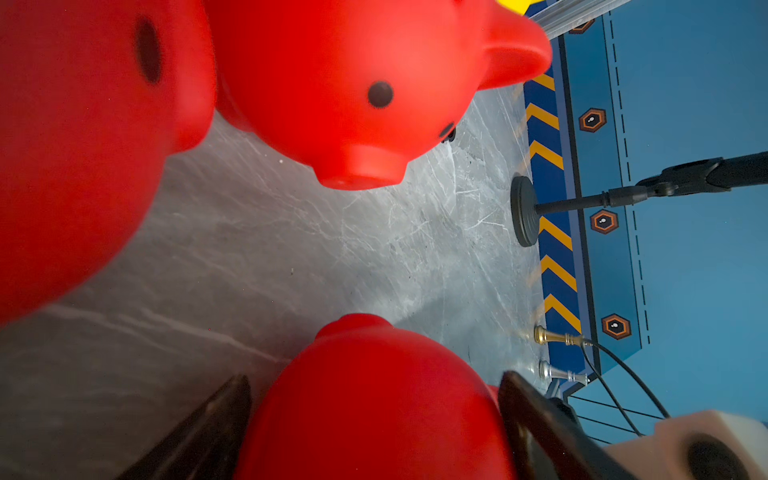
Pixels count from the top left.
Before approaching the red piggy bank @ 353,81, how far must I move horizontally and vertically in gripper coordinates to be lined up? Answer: Left 0.6 cm, up 9.0 cm.
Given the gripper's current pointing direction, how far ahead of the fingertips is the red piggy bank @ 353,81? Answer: 2.0 cm.
